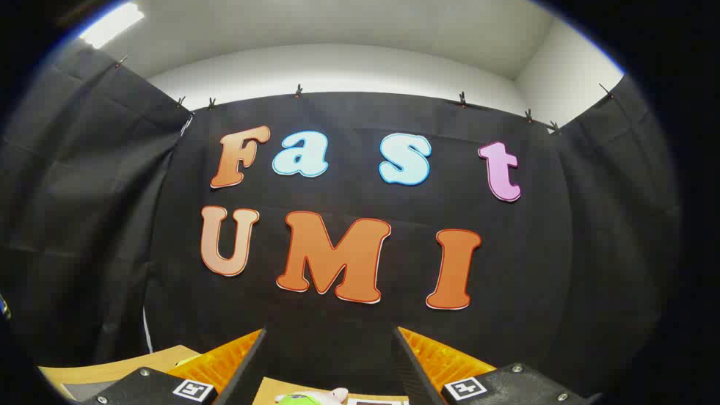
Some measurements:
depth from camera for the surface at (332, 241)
Around 32.9 inches

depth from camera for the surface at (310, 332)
Around 28.9 inches

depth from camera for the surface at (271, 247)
Around 33.3 inches

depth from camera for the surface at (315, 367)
Around 26.9 inches

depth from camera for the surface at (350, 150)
Around 37.1 inches

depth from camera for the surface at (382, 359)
Around 27.0 inches

